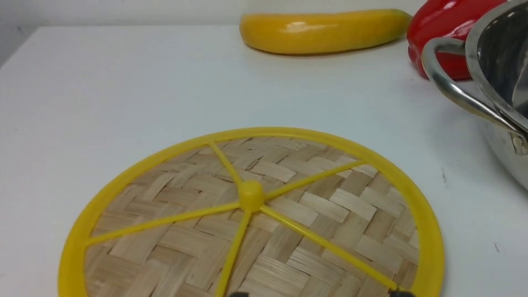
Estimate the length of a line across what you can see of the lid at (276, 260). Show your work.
Physical size ≈ 21.3 cm
Edge pixels: (62, 260), (442, 260)
Apparent size = 442 - 62 = 380 px
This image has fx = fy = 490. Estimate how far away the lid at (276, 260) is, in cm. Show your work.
Depth = focal length * physical size / apparent size = 490 * 21.3 / 380 = 27.5 cm
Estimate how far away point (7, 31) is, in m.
0.544
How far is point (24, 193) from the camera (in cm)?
34.4
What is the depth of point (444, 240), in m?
0.312
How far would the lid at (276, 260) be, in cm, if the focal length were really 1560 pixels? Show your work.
Depth = focal length * physical size / apparent size = 1560 * 21.3 / 380 = 87.4 cm
